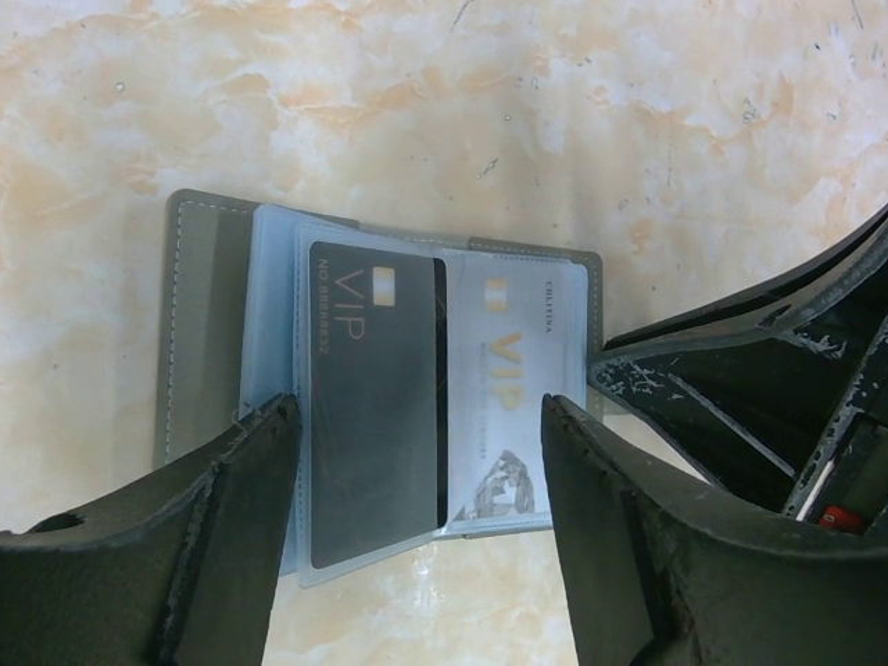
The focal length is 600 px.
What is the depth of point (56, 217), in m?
0.165
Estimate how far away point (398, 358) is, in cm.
17.3
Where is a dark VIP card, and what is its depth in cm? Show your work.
Pixel: (378, 290)
Edges: (375, 249), (378, 548)
Size in the image = √((378 - 375)² + (548 - 249)²) = 299 px
Actual size ≈ 8.3 cm
Depth = focal length × actual size / size in the image = 600 × 8.3 / 299 = 16.7 cm
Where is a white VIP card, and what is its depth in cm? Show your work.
Pixel: (518, 297)
Edges: (516, 524), (518, 259)
Size in the image = √((518 - 516)² + (524 - 259)²) = 265 px
Actual size ≈ 9.0 cm
Depth = focal length × actual size / size in the image = 600 × 9.0 / 265 = 20.4 cm
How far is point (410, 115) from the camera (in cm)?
20.6
